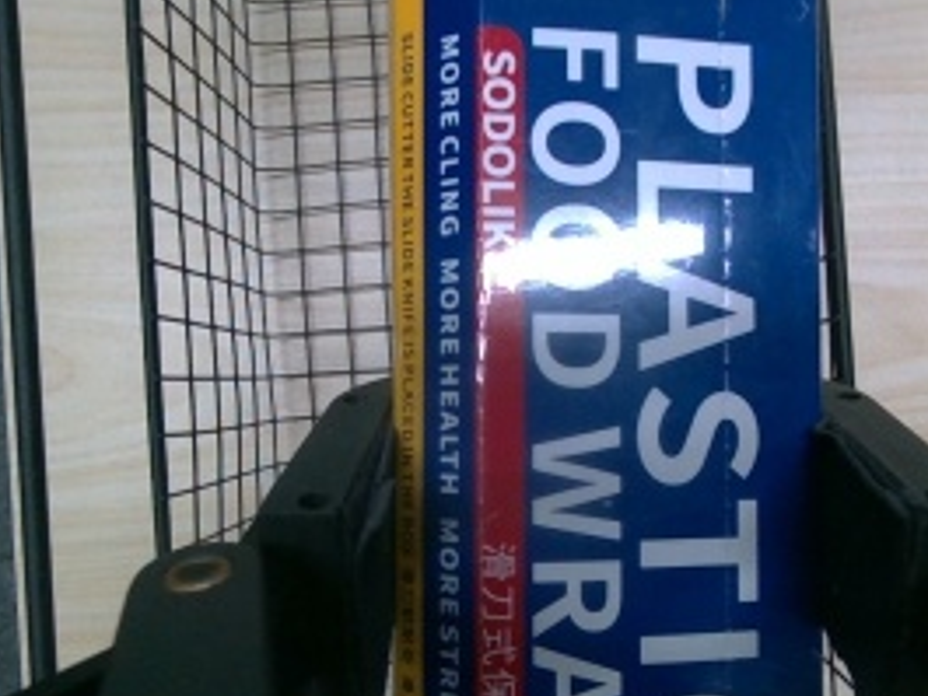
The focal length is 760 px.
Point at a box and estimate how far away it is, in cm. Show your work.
Position in the image: (607, 159)
Endpoints: (398, 384), (818, 382)
Apparent span = √((818 − 398)² + (384 − 382)²) = 420 px
Real span ≈ 4.6 cm
Depth = focal length × real span / apparent span = 760 × 4.6 / 420 = 8.3 cm
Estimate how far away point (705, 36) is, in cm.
8.3
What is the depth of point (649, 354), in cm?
8.1
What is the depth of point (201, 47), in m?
0.234
